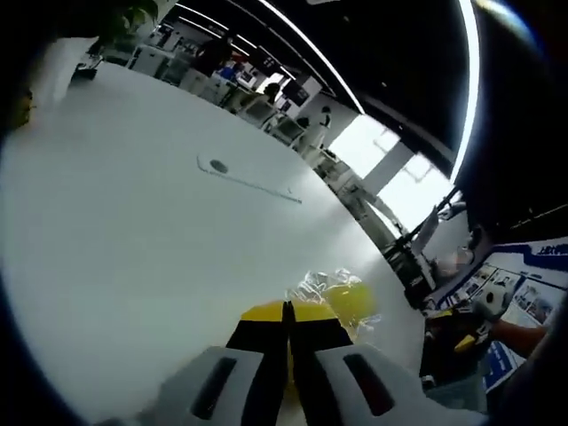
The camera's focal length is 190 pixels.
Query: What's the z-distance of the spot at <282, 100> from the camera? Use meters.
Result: 3.250 meters
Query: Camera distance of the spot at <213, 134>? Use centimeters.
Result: 44.3 centimeters
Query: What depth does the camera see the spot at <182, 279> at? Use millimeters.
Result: 144 millimeters
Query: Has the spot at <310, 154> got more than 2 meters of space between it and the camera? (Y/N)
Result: Y
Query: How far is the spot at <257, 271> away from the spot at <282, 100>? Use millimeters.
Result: 3807 millimeters
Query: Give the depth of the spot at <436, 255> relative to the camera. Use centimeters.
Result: 331.0 centimeters
